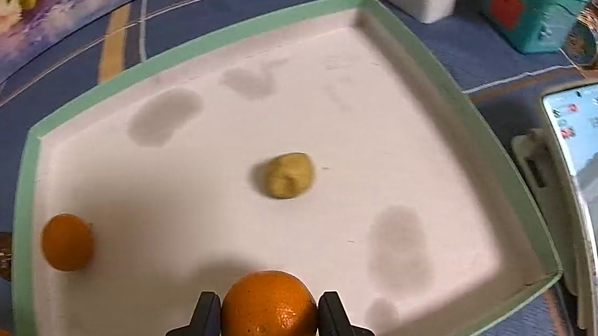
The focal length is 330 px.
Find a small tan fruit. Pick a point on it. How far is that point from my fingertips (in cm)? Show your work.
Where the fingertips would meet: at (268, 307), depth ≈ 12.9 cm
Small tan fruit: at (285, 175), depth ≈ 16.2 cm
Ahead = object depth - fingertip depth = 16.2 - 12.9 = 3.3 cm
Right of the fingertips ≈ 0.9 cm
Down from the fingertips ≈ -5.6 cm
Straight-line distance = √(ahead² + right² + down²) = √(3.3² + 0.9² + (-5.6)²) = 6.6 cm
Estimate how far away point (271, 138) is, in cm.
19.6
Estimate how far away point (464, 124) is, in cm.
16.1
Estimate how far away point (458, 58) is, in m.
0.20
